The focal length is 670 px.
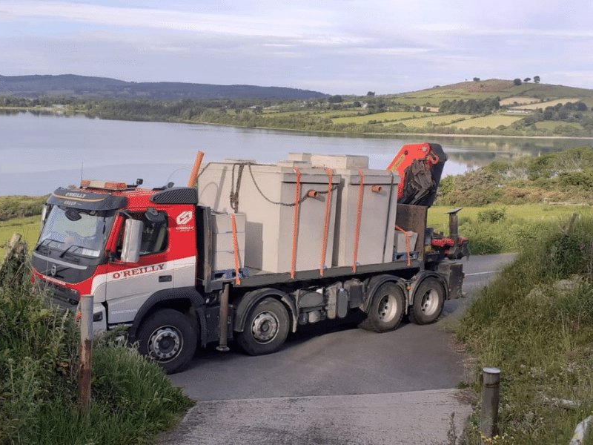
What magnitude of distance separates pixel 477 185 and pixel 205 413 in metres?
60.6

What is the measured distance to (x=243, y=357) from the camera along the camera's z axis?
10.7 meters

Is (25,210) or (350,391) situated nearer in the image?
(350,391)

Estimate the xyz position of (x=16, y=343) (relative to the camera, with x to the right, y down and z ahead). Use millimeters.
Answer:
(-2635, 1141, 6362)

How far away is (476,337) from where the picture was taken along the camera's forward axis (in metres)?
11.4

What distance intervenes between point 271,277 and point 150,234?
2.19 metres

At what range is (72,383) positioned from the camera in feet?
21.2

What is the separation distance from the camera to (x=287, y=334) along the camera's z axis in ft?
36.3

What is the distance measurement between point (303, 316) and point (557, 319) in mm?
4115

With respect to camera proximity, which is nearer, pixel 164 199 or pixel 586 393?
pixel 586 393

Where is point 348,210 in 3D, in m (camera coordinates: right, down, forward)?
(0.91, -0.21, 11.65)

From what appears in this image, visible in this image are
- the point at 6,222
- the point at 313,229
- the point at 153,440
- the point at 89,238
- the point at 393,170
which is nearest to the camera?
the point at 153,440

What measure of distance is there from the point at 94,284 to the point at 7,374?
2.86 meters

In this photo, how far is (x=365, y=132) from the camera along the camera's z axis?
6272 centimetres

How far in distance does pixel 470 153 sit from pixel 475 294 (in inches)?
1634

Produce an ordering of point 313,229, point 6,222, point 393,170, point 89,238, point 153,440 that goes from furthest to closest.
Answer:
point 6,222 → point 393,170 → point 313,229 → point 89,238 → point 153,440

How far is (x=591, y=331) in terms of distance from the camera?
10.0m

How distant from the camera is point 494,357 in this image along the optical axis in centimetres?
958

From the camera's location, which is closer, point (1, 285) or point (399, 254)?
point (1, 285)

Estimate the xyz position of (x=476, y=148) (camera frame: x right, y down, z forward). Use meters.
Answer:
(14.81, -6.08, 54.86)

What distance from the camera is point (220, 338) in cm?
1014

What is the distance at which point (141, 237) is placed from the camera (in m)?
8.97

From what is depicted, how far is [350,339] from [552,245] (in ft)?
13.8
